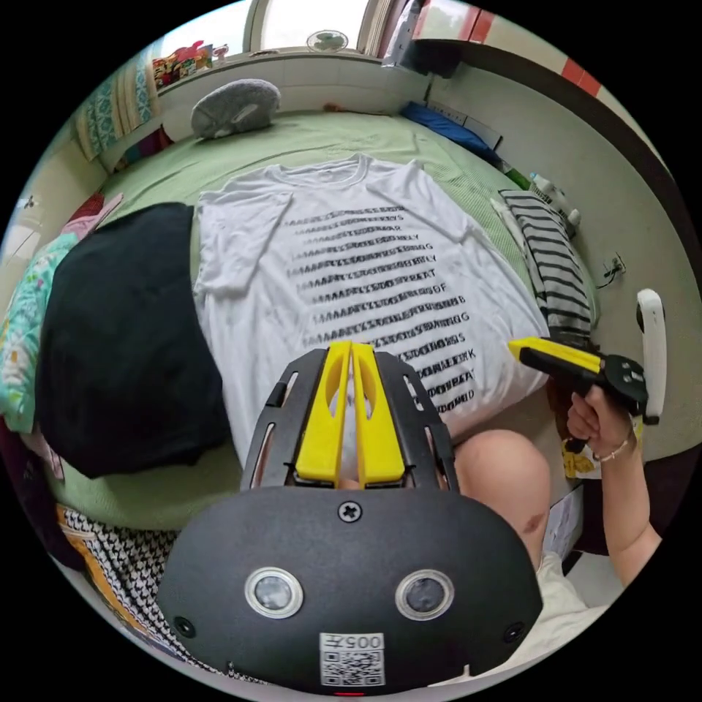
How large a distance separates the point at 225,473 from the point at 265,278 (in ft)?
0.809

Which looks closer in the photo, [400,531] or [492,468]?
[400,531]

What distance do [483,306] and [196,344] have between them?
37.5cm

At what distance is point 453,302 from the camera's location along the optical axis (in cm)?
26.6

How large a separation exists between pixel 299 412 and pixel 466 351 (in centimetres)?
23.9

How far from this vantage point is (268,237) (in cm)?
26.0

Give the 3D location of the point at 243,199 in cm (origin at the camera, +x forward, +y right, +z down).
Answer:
(27.9, -20.6, -28.5)

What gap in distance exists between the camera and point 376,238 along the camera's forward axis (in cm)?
28.6

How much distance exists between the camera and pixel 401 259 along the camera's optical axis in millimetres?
280

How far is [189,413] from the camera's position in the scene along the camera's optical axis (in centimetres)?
14.6

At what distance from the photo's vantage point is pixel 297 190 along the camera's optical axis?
0.988 feet

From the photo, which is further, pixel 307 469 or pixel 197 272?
pixel 197 272

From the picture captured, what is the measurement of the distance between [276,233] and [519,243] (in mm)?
497

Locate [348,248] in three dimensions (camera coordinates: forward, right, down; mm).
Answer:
(276, -9, -154)

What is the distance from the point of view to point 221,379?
183 mm

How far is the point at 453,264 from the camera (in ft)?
0.937

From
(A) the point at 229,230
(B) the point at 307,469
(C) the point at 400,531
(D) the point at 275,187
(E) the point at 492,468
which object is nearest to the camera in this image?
(C) the point at 400,531

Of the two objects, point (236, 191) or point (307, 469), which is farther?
point (236, 191)

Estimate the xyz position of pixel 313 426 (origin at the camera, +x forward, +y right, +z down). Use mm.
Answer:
(75, -16, 28)

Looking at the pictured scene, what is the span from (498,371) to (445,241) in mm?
228

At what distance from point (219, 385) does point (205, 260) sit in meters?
0.184

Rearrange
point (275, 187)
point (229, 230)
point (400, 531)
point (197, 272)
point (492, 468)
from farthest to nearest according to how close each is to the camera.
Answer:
point (275, 187), point (229, 230), point (197, 272), point (492, 468), point (400, 531)

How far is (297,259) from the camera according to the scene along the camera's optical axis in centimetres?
25.9
